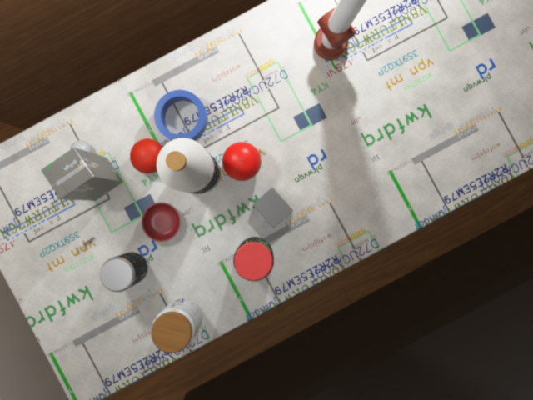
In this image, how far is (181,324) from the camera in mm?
1002

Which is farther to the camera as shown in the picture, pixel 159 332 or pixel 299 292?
pixel 299 292

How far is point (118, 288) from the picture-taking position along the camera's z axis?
1.030 m

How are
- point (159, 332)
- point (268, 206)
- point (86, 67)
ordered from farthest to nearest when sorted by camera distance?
point (86, 67) → point (268, 206) → point (159, 332)

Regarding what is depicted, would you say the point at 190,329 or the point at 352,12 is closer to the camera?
the point at 352,12

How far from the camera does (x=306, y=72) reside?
1.158m

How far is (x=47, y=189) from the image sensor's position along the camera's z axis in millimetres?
1154

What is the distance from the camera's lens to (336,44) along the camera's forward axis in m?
1.041

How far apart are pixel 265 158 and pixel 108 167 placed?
0.317 meters

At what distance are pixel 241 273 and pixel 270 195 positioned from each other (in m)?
0.195

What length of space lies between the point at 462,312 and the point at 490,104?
1.627 ft

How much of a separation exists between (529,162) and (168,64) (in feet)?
2.551

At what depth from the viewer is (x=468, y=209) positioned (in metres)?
1.969

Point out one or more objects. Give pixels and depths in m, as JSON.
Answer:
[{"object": "box", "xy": [82, 175], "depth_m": 0.956}, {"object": "bowl", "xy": [161, 222], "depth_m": 1.149}]

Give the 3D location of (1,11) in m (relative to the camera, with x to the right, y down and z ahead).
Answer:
(-0.515, -0.366, 1.078)

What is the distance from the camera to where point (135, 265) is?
1053 millimetres

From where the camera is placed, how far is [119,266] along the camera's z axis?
1030 millimetres

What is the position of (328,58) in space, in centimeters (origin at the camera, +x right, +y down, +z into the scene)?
(12.8, -29.0, 114.2)
